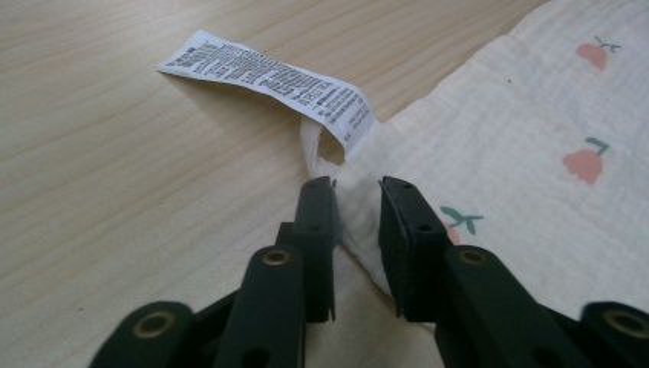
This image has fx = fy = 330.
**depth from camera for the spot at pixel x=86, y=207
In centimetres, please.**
Approx. 10.5cm

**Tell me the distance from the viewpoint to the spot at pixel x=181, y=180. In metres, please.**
Approx. 0.114m

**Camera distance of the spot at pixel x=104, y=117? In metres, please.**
Approx. 0.121m

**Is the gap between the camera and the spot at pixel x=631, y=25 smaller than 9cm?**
No

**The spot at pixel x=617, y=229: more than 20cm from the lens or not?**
No

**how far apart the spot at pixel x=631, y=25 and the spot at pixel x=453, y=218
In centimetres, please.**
Approx. 19.9cm

